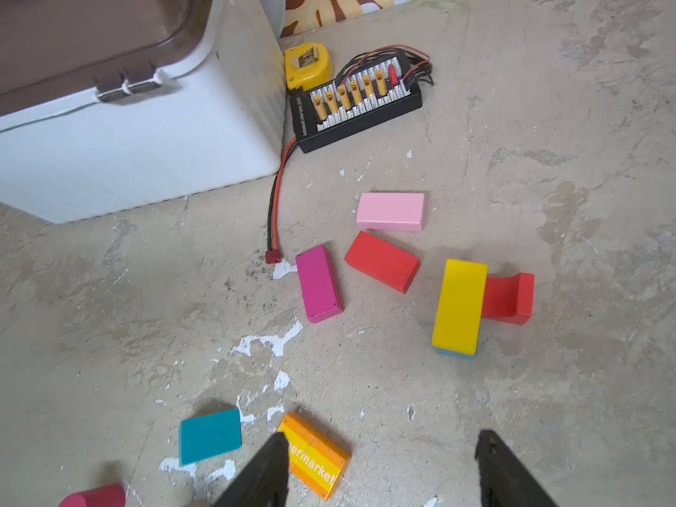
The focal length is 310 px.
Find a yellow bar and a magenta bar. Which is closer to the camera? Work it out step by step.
Yellow bar: pixel (459, 310), depth ≈ 20.6 cm
Magenta bar: pixel (322, 300), depth ≈ 26.3 cm
Depths: 20.6 < 26.3
Answer: yellow bar
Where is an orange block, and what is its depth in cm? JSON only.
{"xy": [319, 461], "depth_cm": 22.1}
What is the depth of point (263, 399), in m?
0.260
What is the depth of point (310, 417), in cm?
24.7
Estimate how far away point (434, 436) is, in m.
0.224
